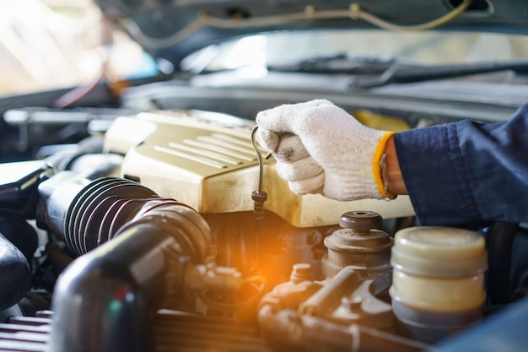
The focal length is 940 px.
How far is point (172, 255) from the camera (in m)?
0.951
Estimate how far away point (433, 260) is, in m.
0.897
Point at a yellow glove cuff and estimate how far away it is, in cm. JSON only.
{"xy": [381, 166], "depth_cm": 106.7}
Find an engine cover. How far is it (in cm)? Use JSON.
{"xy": [218, 166], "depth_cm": 120.1}
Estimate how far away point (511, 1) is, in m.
1.341
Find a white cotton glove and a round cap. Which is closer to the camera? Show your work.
White cotton glove: pixel (324, 150), depth ≈ 106.6 cm
Round cap: pixel (439, 251), depth ≈ 89.5 cm
Comparison: 89.5 < 106.6
Answer: round cap
